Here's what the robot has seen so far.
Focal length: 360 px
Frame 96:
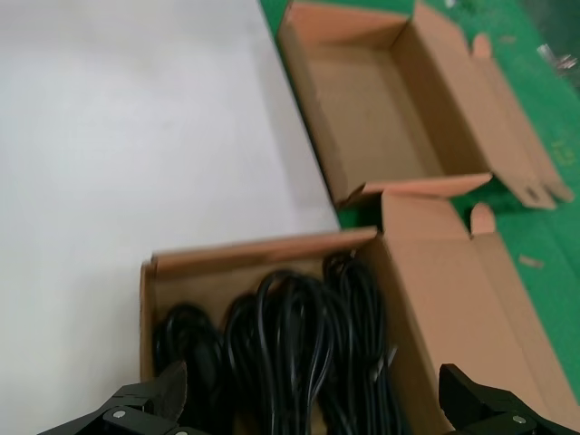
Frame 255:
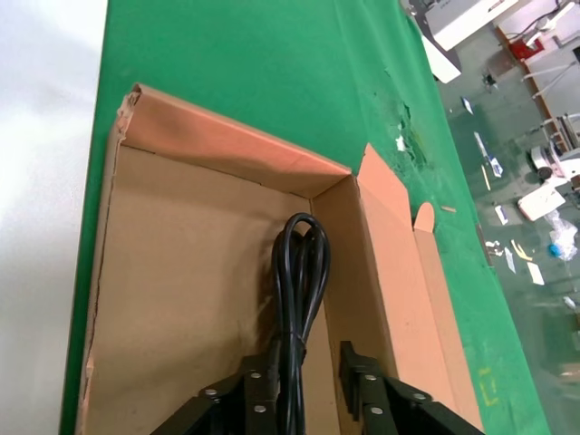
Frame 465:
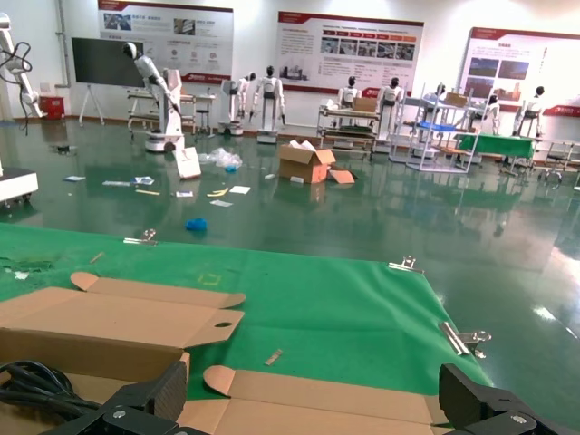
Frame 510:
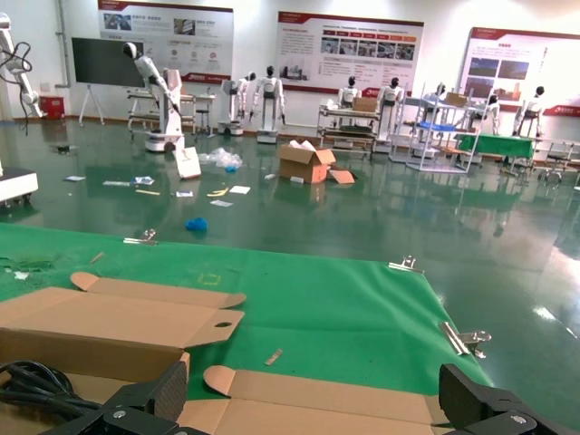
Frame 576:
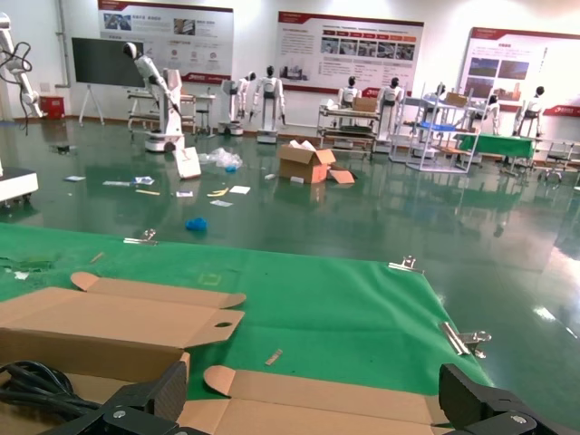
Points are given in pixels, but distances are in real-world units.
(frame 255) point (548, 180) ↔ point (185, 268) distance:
5613 mm
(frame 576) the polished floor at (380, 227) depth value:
3235 mm
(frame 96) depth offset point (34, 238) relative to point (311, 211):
-95 mm
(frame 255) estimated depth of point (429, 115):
628 mm
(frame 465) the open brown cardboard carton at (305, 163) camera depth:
4263 mm
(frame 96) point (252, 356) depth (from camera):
244 mm
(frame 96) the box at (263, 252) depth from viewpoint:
268 mm
